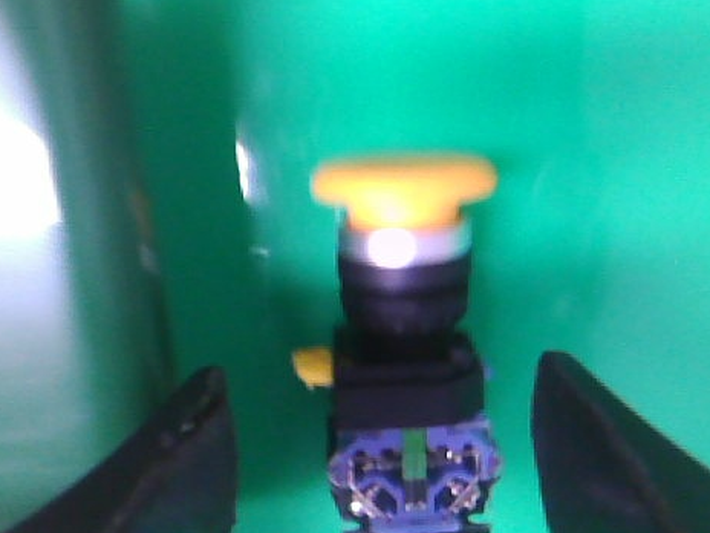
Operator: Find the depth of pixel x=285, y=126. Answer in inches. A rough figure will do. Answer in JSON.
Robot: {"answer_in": 7}
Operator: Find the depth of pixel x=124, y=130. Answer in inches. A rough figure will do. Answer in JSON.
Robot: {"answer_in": 5}
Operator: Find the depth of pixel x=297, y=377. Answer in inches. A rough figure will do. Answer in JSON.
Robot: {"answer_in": 7}
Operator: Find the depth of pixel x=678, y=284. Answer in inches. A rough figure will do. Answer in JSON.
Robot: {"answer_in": 7}
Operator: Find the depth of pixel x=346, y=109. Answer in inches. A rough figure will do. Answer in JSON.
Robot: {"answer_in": 7}
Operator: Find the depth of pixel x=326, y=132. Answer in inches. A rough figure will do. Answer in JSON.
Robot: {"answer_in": 7}
